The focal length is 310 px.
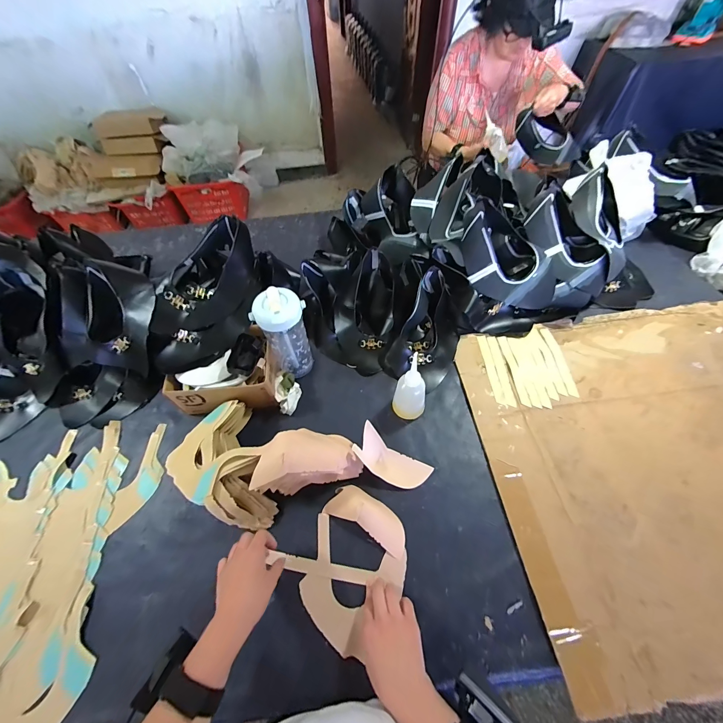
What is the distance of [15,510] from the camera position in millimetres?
580

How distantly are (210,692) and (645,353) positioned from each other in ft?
3.100

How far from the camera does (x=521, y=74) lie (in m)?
1.029

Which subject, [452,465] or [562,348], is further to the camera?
[562,348]

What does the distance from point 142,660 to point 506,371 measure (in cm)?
81.4

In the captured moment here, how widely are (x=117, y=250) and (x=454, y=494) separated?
1221mm

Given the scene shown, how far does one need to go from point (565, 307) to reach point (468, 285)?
0.852 feet

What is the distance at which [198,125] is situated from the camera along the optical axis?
6.797ft

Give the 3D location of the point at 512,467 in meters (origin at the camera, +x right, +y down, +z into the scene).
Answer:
(0.280, 0.197, 0.571)

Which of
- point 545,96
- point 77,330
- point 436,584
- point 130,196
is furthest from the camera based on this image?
point 130,196

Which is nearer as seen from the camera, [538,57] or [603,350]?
[603,350]

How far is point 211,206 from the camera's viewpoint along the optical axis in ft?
7.296

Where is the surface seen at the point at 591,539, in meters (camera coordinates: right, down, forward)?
(0.368, 0.285, 0.493)

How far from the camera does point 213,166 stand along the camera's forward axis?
204.5cm

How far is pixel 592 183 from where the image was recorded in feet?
2.529

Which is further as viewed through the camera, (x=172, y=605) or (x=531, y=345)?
(x=531, y=345)

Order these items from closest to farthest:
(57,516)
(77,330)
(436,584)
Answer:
(436,584)
(57,516)
(77,330)

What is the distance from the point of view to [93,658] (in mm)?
454

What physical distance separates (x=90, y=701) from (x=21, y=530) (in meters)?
0.308

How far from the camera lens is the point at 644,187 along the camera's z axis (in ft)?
2.699

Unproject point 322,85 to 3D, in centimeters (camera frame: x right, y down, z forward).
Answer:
(-27.8, -198.9, 221.9)

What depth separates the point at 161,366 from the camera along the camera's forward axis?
2.168ft

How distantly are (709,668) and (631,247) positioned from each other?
37.10 inches
